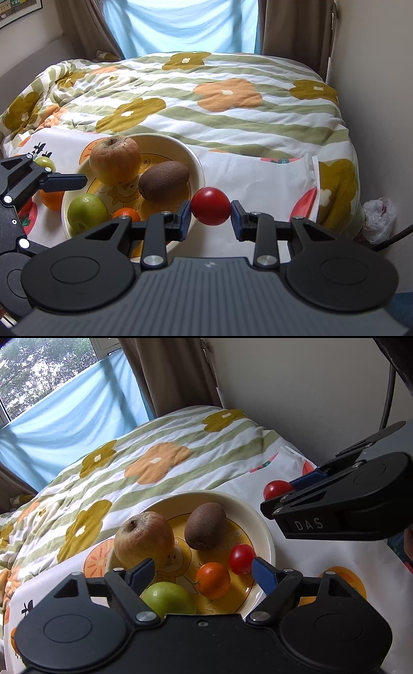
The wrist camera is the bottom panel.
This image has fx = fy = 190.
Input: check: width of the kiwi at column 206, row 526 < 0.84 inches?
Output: No.
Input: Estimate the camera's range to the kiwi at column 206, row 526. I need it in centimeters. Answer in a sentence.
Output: The camera is separated from the kiwi at column 206, row 526 by 21.2 centimeters.
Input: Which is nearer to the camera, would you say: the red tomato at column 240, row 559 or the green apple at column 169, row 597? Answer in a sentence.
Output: Of the two, the red tomato at column 240, row 559 and the green apple at column 169, row 597, the one nearest the camera is the green apple.
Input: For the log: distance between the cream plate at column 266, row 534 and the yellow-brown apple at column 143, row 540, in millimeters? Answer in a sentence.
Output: The yellow-brown apple at column 143, row 540 lies at a distance from the cream plate at column 266, row 534 of about 127 millimeters.
